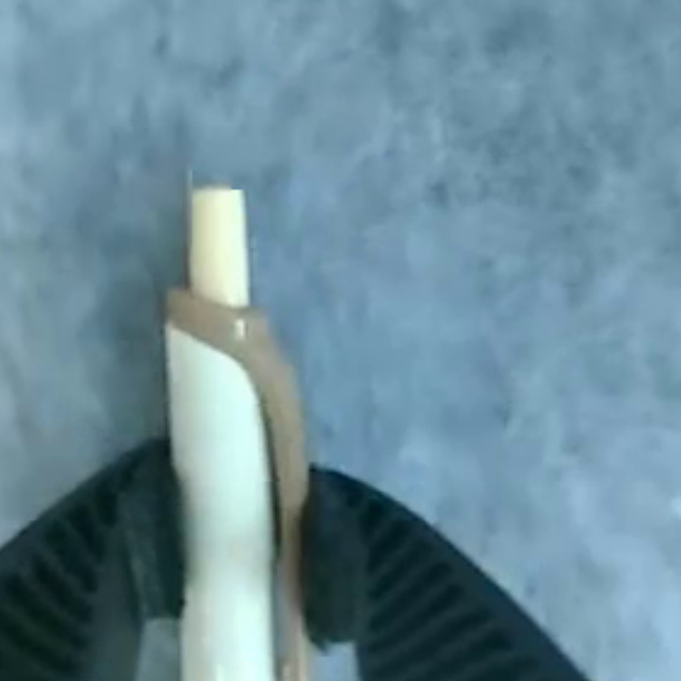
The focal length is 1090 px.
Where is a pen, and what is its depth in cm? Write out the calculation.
Position in the image: (222, 409)
Endpoints: (183, 530), (299, 525)
Apparent size = √((299 − 183)² + (530 − 525)²) = 116 px
Real size ≈ 1.2 cm
Depth = focal length × real size / apparent size = 1090 × 1.2 / 116 = 11.3 cm
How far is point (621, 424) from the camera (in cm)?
11.4
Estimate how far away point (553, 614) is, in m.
0.119
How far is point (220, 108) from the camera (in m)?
0.104
